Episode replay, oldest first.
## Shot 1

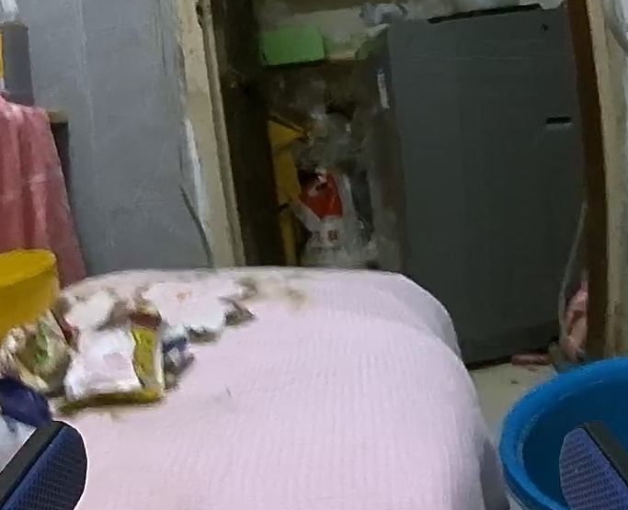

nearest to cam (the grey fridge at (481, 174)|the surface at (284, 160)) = the grey fridge at (481, 174)
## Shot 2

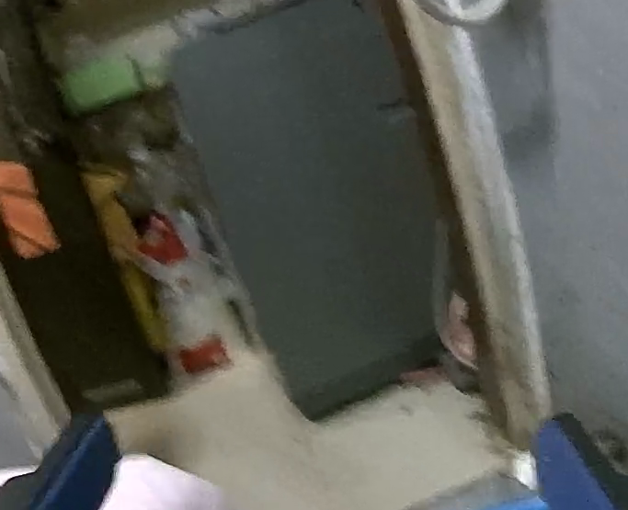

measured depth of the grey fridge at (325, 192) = 43.2 in
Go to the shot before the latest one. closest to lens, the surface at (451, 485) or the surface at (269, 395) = the surface at (451, 485)
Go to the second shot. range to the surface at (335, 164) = 42.9 in
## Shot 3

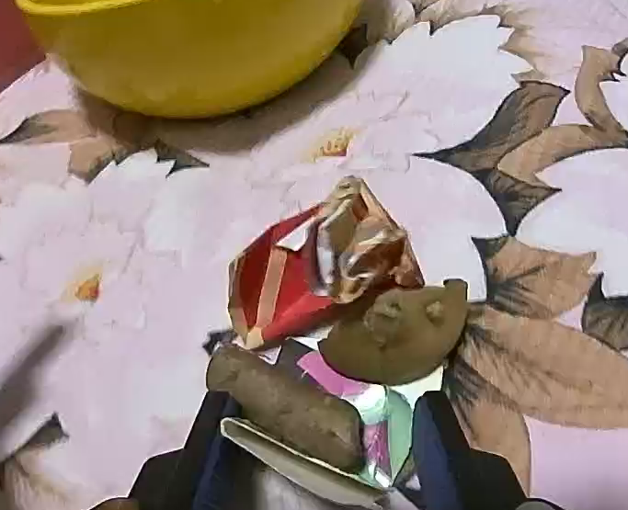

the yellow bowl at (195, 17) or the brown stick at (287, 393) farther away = the yellow bowl
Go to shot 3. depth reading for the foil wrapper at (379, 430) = 4.6 in
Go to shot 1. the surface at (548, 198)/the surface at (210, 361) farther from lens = the surface at (548, 198)
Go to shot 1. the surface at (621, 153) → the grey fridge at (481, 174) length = 15.4 in
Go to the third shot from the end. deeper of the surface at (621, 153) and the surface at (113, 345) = the surface at (621, 153)
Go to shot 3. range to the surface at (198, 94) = 6.9 in
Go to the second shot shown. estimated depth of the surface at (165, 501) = 12.5 in
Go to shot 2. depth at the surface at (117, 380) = 61.0 in
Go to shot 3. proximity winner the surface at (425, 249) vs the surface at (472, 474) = the surface at (472, 474)
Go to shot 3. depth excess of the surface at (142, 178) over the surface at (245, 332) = 1.8 in
